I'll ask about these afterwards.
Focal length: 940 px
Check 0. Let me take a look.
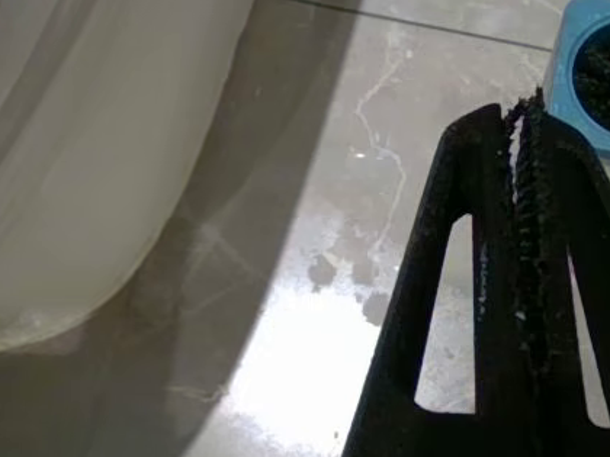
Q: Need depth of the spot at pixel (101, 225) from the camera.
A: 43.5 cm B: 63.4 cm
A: B
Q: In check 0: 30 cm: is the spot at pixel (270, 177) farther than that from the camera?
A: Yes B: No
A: A
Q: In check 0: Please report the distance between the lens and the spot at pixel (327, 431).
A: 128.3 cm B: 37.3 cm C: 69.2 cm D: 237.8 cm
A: C
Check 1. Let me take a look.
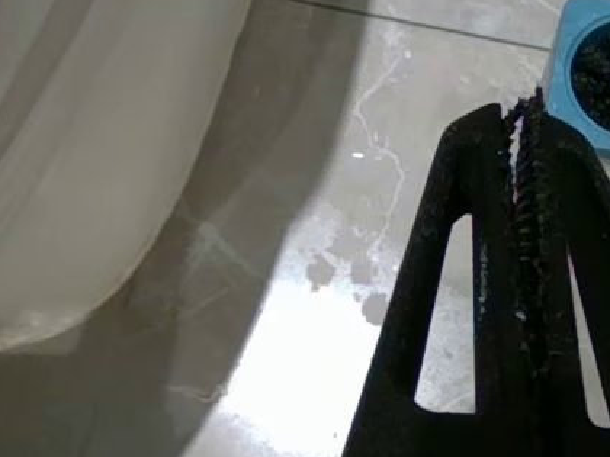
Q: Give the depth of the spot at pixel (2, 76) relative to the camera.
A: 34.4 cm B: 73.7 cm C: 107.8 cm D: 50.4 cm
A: A
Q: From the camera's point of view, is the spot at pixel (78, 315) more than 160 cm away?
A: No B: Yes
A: A
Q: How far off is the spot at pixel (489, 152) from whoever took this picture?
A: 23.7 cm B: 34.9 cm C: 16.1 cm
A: C
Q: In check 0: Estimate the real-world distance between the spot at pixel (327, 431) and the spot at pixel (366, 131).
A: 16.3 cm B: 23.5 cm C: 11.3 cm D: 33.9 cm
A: B
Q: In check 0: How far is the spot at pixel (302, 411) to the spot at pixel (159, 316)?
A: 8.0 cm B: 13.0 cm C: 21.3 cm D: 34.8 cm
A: B
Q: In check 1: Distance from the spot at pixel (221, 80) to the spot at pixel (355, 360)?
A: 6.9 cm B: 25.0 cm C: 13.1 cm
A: B
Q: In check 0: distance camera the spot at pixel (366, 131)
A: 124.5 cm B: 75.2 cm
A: B
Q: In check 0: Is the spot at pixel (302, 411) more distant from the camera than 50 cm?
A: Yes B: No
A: A
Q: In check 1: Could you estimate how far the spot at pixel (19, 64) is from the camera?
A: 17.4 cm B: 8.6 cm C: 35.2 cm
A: C
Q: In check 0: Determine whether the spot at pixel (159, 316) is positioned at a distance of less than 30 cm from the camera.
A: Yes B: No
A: B
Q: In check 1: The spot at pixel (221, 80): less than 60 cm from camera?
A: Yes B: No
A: B
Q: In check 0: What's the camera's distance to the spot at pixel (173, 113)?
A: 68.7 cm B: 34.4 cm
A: A
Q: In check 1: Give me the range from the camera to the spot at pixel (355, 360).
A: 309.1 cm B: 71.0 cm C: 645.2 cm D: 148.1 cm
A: B
